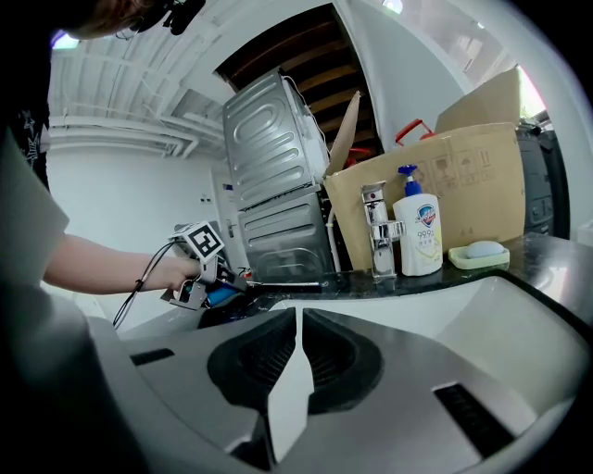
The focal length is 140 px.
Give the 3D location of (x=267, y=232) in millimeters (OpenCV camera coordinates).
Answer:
(-164, -26, 760)

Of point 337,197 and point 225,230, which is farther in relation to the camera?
point 225,230

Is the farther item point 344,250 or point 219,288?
point 344,250

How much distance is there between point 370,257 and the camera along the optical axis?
32.3cm

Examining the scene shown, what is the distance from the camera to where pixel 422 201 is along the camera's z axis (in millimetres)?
192

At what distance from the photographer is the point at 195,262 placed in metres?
0.223

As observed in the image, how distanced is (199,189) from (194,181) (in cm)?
15.6

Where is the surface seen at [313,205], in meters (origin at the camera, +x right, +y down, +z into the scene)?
(0.075, -0.144, 0.624)

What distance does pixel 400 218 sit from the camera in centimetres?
22.2

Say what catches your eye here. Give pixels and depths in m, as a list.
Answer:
- squeegee (278, 284): 0.345 m

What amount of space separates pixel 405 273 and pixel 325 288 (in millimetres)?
166

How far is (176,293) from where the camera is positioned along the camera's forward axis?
0.203 meters

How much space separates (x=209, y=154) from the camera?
2.240m

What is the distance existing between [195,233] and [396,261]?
40.1 centimetres

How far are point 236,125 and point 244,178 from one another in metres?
0.384

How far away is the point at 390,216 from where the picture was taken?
0.866 ft

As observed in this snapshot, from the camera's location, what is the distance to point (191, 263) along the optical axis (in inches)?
8.66

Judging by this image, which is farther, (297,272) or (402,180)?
(297,272)
